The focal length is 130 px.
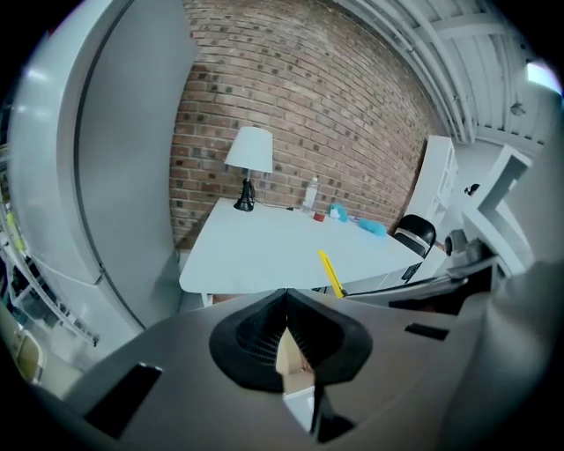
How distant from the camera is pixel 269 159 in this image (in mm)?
536

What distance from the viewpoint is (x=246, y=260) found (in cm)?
32.2

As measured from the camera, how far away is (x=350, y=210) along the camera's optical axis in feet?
3.356

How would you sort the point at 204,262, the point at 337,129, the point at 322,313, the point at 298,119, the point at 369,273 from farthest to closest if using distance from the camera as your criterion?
1. the point at 337,129
2. the point at 298,119
3. the point at 369,273
4. the point at 204,262
5. the point at 322,313

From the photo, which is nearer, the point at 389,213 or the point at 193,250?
the point at 193,250

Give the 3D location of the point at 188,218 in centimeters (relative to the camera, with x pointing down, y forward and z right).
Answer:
(-3.4, 70.2, -57.3)

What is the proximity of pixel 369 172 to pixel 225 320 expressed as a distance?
1203 millimetres

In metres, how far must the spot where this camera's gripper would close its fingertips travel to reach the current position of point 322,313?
0.048

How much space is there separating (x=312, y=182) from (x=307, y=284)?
0.627 metres

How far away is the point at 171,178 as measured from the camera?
1.898 ft

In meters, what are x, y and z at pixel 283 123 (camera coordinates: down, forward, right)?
(-0.544, 0.623, -0.004)

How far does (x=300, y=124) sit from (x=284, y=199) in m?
0.453

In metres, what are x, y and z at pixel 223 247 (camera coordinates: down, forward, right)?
(0.061, 0.341, -0.164)

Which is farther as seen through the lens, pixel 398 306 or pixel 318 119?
pixel 318 119

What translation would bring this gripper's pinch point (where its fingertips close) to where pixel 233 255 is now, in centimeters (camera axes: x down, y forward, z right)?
(2.6, 21.3, -13.7)

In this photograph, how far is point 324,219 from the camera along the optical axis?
81.2 centimetres

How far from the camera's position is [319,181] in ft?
2.738

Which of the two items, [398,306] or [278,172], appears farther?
[278,172]

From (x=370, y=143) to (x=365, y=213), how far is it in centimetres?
59.2

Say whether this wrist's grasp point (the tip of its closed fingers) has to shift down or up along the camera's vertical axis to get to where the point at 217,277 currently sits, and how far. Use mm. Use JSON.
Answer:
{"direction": "down", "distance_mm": 55}

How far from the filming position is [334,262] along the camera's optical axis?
1.353 ft

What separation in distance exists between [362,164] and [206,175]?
104.0 cm

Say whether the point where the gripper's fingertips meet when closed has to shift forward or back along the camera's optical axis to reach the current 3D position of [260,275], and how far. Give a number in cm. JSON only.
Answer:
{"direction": "forward", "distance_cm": 17.9}

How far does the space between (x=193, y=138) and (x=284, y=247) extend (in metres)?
0.694

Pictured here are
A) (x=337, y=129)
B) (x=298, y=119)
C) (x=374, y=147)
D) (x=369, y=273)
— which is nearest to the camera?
(x=369, y=273)

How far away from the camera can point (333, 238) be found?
582 mm

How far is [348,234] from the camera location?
26.55 inches
